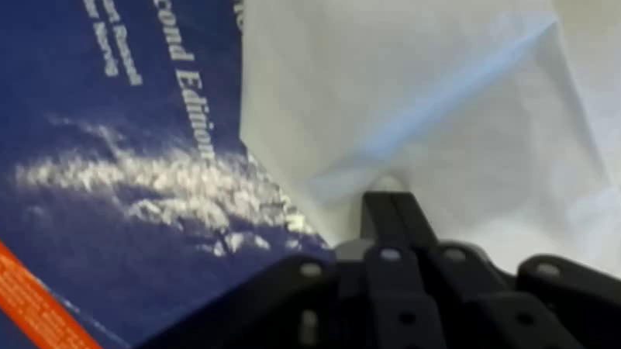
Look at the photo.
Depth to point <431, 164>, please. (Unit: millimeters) It's 162mm away.
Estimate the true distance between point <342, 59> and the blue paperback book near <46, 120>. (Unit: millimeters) Approximately 103mm.
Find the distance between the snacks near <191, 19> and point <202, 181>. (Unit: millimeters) I don't see any snacks in this image.
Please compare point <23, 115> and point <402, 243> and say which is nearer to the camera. It looks like point <402, 243> is nearer.
